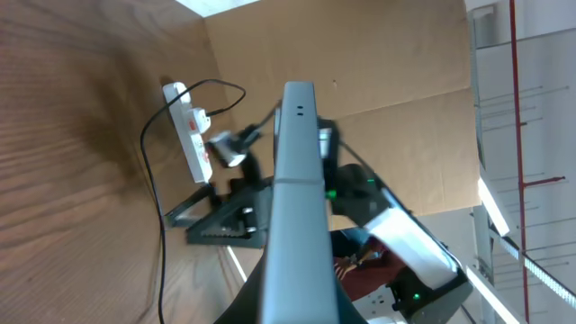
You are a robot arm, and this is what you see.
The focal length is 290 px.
Estimate depth: the white power strip at (191, 135).
(1) 59.2 centimetres (2) 37.2 centimetres
Answer: (1)
Estimate depth: the cardboard wall at (387, 62).
(1) 91.4 centimetres (2) 181.6 centimetres
Answer: (1)
In this image, which is closer: the spot at pixel (2, 158) or the spot at pixel (562, 234)?
(1) the spot at pixel (562, 234) (2) the spot at pixel (2, 158)
Answer: (2)
From the camera, how far is the spot at pixel (457, 243)?
(1) 579.5 centimetres (2) 146.5 centimetres (3) 231.7 centimetres (4) 366.4 centimetres
Answer: (4)
Is the spot at pixel (474, 76) out past 200 centimetres from the camera?
(1) No (2) Yes
Answer: (2)
Estimate the distance from the camera to the spot at pixel (418, 44).
(1) 60.1 centimetres (2) 88.8 centimetres
Answer: (2)
What is the direct line distance between the spot at pixel (418, 44) and the cardboard wall at (387, 62)?
(1) 10.1 centimetres (2) 18.4 centimetres (3) 33.6 centimetres
Answer: (1)
At what distance from the camera does the spot at pixel (208, 164) appear?
(1) 104.5 centimetres (2) 64.1 centimetres
Answer: (2)
